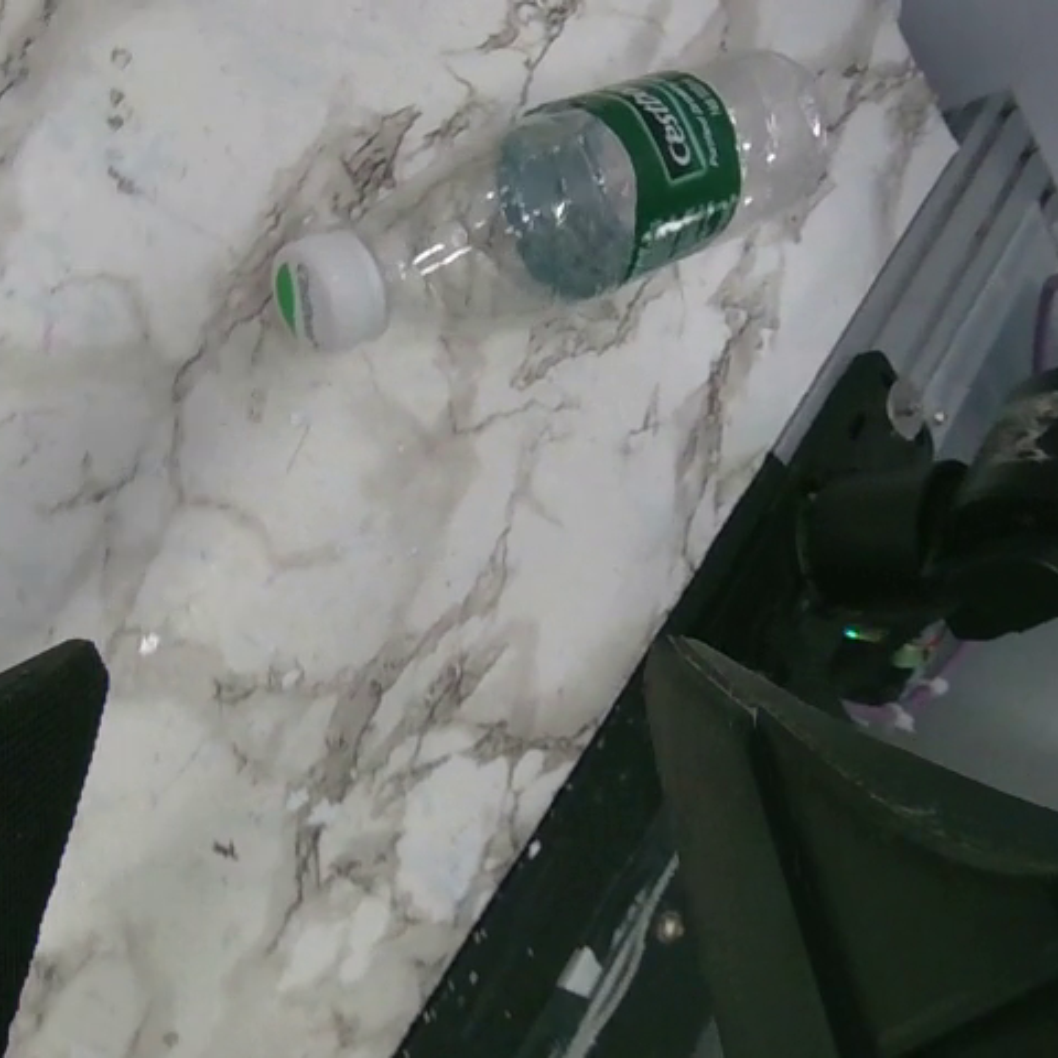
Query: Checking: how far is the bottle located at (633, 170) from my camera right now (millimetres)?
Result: 295 mm
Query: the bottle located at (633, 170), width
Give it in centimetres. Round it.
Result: 6 cm
